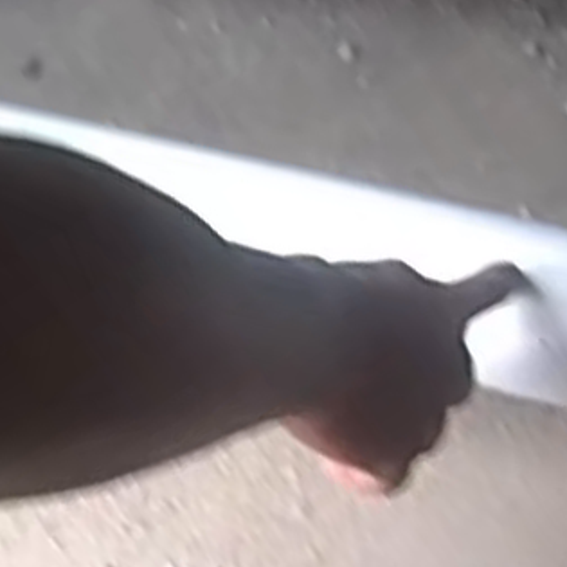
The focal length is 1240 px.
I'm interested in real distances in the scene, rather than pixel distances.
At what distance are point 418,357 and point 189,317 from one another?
17.5 centimetres

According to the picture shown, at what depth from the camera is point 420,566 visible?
71.1 centimetres

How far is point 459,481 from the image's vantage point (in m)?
0.730

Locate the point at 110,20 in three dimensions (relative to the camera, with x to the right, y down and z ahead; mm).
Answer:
(-121, -186, 883)

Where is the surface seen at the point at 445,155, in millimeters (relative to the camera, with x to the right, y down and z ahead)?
(109, -86, 825)

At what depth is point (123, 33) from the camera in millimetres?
876

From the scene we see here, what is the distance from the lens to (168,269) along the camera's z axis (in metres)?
0.332

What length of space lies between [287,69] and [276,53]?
0.049ft

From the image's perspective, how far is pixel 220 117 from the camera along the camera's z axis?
848 millimetres

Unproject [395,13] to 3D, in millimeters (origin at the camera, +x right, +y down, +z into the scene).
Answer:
(79, -191, 865)

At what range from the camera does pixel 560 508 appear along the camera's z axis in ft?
2.342

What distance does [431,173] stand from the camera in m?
0.819

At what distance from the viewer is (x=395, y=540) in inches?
28.35

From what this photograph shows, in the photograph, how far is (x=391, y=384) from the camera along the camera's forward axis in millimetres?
487
